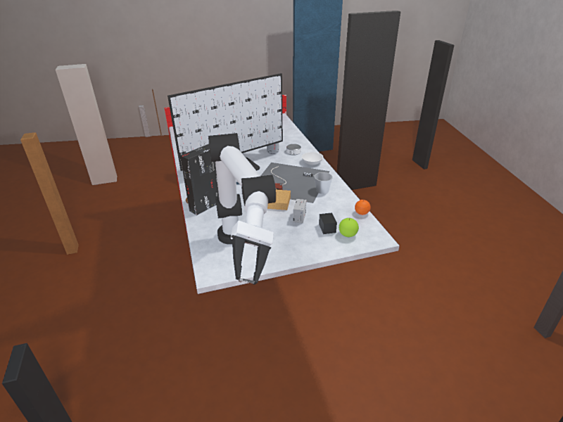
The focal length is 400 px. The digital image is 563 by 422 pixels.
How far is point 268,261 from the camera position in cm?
151.4

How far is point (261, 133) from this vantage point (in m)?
2.122

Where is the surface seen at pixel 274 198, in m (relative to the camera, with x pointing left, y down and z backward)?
(0.020, -0.037, -1.203)

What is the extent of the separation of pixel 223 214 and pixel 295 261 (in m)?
0.330

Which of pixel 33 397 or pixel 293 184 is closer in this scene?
pixel 33 397

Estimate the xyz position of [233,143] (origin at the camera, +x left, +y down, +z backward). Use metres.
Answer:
(0.154, -0.218, -1.280)

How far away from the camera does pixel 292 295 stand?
8.563 ft

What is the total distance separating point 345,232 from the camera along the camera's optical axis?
62.80 inches

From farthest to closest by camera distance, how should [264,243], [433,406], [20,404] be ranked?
1. [433,406]
2. [20,404]
3. [264,243]

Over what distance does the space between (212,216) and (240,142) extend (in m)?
0.497

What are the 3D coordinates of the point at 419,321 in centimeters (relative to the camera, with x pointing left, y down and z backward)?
(-83.6, 67.0, -241.6)

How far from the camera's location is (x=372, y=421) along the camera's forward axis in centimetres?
191.8

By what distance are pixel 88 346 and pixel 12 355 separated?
0.792 metres

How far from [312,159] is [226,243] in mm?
837

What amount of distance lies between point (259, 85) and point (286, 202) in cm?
62.6

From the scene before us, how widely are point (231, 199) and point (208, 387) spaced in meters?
1.142

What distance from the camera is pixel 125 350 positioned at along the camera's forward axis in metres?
2.269

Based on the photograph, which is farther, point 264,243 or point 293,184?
point 293,184

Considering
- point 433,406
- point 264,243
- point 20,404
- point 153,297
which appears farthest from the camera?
point 153,297

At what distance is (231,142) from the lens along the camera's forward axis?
4.198 feet

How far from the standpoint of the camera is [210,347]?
2.282 meters

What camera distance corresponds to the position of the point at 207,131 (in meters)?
1.934
